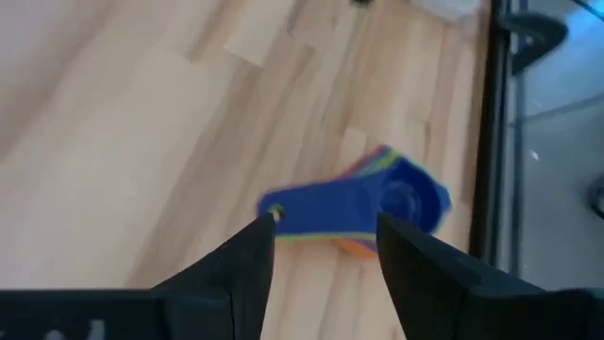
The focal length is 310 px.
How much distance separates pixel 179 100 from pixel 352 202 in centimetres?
16.8

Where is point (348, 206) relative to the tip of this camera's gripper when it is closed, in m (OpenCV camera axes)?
(0.022, 0.004, 0.087)

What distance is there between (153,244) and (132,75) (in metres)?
0.140

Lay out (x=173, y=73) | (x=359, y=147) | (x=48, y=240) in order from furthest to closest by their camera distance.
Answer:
(x=359, y=147) > (x=173, y=73) > (x=48, y=240)

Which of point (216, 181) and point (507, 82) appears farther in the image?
point (507, 82)

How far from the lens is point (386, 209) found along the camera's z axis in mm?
219

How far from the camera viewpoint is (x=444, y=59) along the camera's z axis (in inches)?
14.61

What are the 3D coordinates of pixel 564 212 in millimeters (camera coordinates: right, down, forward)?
(1400, 217, 1582)

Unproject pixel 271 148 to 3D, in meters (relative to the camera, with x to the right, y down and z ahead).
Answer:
(-0.023, -0.019, 0.269)

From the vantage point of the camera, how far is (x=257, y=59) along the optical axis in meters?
0.291

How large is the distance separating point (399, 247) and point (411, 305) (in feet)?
0.049

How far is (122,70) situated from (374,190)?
0.223 m

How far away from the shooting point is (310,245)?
25.5 cm

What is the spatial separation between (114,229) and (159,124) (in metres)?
0.087

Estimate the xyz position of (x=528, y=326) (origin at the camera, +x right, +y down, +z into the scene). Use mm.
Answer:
(34, 23, 45)

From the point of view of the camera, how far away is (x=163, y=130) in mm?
246

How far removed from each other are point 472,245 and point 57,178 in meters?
0.360

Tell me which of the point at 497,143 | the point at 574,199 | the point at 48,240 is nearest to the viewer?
the point at 48,240

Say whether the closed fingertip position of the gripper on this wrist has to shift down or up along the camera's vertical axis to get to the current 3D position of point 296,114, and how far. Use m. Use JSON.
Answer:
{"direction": "up", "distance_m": 0.071}

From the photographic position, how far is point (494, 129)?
13.25 inches

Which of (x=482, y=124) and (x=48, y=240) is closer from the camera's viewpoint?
(x=48, y=240)

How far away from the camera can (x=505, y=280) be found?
6.0 centimetres

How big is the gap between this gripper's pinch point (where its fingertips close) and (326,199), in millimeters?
86

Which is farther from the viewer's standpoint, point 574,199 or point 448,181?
point 574,199

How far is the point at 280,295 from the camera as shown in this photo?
0.236 m

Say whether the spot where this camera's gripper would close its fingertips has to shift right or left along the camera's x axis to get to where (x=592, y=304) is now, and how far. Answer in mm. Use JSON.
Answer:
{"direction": "right", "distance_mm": 25}

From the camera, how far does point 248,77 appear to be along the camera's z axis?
28.3cm
